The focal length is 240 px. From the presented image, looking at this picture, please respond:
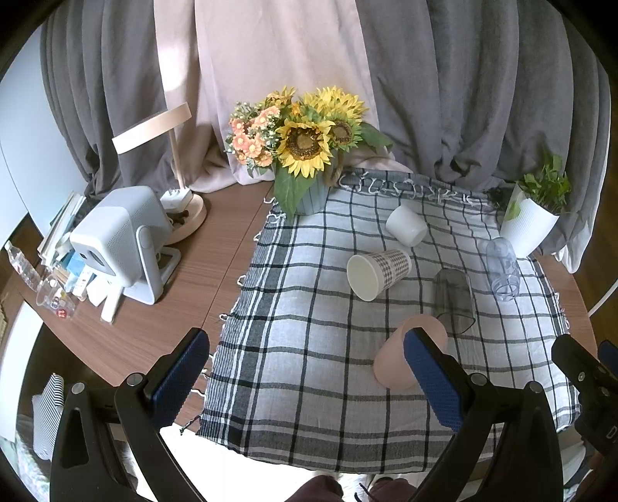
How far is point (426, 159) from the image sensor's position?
1.637 ft

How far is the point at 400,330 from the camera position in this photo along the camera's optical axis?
0.24 metres

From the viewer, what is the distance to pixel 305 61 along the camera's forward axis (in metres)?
0.38

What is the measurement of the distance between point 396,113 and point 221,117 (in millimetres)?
428

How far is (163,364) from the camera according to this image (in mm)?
73

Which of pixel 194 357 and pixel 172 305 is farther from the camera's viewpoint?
pixel 172 305

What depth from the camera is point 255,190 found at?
62.1cm

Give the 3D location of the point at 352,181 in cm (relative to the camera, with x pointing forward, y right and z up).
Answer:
(57.6, 11.9, 20.6)

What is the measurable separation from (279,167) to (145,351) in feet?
1.33

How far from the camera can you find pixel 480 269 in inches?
15.62

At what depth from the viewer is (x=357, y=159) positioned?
1.844 ft

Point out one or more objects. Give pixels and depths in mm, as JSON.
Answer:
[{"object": "black-and-white checked cloth", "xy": [301, 370], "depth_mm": 302}, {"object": "round-based desk lamp", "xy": [189, 216], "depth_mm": 509}, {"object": "brown wooden tabletop", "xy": [146, 331], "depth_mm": 347}]

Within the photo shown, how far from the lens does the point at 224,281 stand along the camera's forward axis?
1.372 ft

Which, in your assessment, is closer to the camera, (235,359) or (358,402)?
(358,402)

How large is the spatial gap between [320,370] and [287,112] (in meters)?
0.39

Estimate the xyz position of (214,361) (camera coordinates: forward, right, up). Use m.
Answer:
(0.312, -0.136, -0.147)

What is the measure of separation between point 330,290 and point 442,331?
200 mm

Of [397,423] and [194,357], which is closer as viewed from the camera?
[194,357]
